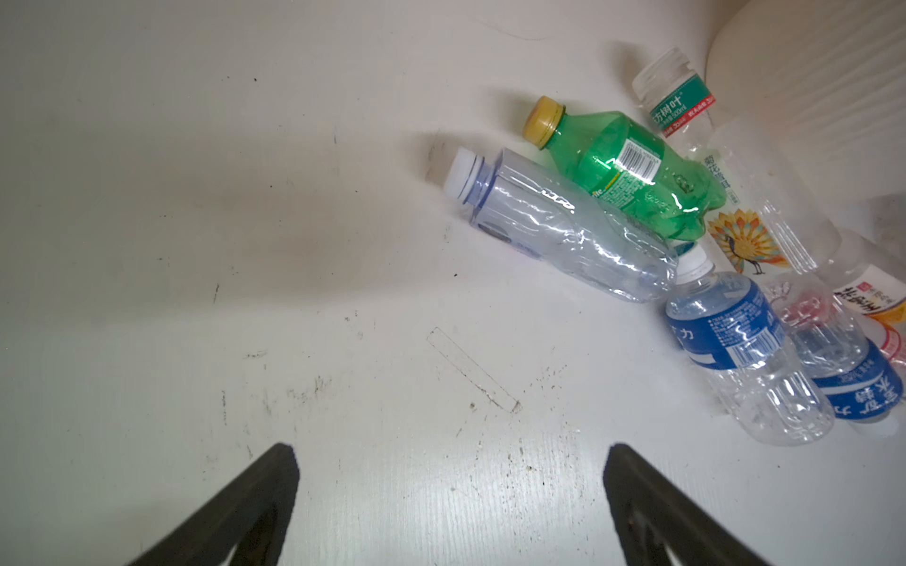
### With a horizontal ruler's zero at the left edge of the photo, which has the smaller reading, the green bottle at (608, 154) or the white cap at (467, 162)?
The white cap.

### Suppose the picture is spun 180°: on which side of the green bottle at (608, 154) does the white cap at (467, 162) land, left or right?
Right.

